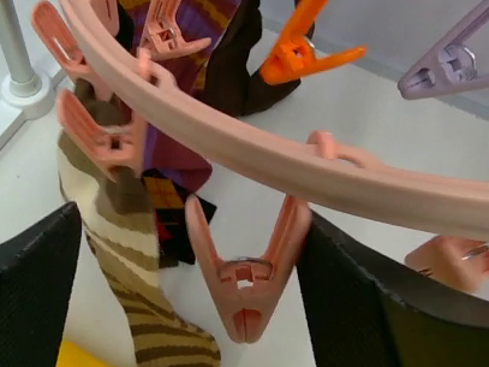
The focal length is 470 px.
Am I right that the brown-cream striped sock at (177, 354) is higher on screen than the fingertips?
no

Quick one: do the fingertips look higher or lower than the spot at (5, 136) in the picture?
lower

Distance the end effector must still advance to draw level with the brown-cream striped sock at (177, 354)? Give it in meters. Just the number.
0.041

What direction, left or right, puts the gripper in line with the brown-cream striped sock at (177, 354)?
left

